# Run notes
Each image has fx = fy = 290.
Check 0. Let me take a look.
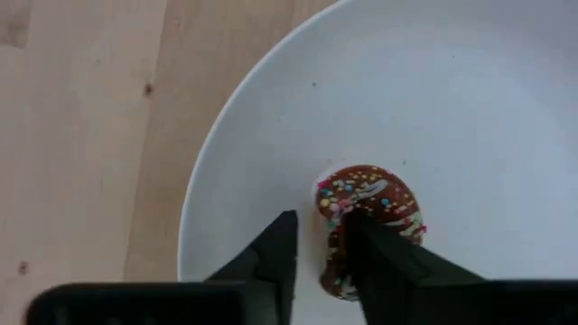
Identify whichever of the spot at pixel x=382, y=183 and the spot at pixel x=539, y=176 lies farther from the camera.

the spot at pixel x=539, y=176

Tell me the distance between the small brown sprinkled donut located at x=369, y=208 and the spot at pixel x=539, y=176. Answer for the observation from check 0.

8.4 centimetres

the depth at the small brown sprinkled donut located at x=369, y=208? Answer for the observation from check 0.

10.1 centimetres

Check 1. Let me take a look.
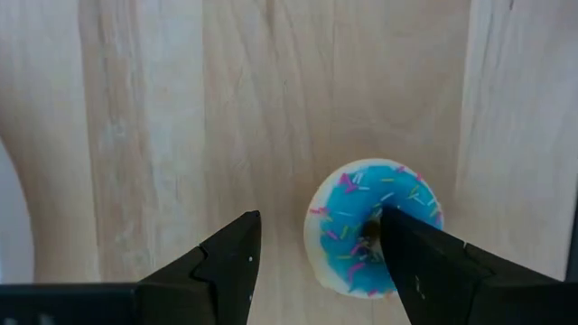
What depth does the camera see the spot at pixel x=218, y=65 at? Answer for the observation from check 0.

11.7 centimetres

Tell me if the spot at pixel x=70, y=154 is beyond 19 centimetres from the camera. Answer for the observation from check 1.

no

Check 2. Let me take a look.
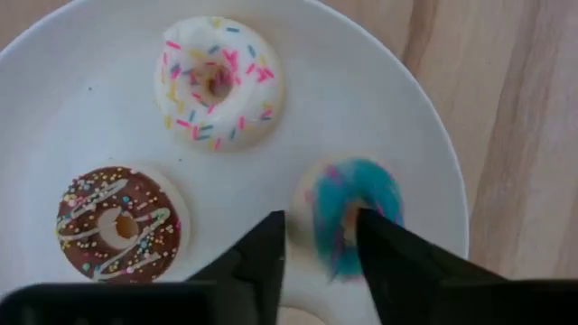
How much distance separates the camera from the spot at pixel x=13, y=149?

11.6 centimetres

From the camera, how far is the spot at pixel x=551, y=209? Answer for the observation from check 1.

12.0 centimetres

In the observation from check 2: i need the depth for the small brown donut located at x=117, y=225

11.1 centimetres

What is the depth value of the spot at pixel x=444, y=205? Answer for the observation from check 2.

11.9 centimetres

